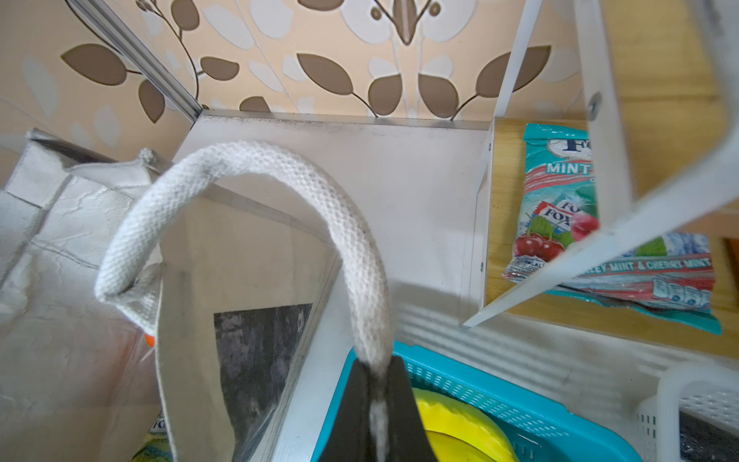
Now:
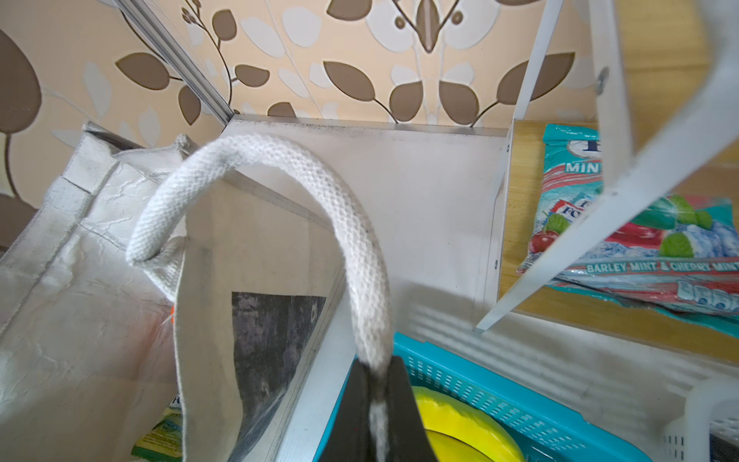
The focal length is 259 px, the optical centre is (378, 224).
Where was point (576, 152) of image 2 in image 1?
[557, 152]
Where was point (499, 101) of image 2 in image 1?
[478, 93]
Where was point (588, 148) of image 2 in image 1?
[567, 147]
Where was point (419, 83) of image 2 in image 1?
[398, 76]
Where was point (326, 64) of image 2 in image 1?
[299, 56]
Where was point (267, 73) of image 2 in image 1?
[236, 66]
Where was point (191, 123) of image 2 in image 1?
[154, 120]
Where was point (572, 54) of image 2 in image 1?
[548, 47]
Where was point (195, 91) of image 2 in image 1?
[157, 86]
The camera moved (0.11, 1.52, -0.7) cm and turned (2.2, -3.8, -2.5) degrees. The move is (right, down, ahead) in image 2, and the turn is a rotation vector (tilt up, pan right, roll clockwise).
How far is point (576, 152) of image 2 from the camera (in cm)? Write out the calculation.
In image 1: (557, 152)
Lens distortion: small
With the camera's turn undone = (557, 152) rotated by (-2.2, 3.8, 2.5) degrees = (585, 168)
Disparity in y = 168 − 152 = 16 px
Pixels from centre = 168 − 224 = -56 px
Depth = (focal length × move down − pixels from centre × move ahead) / disparity = (259 × 1.52 − (-56) × (-0.7)) / 16 = (393.68 − 39.2) / 16 = 354.48 / 16 = 22.2 cm
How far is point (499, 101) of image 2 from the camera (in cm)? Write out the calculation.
In image 1: (478, 93)
Lens distortion: small, but non-square pixels can throw off triangulation
Depth ≈ 46.9 cm
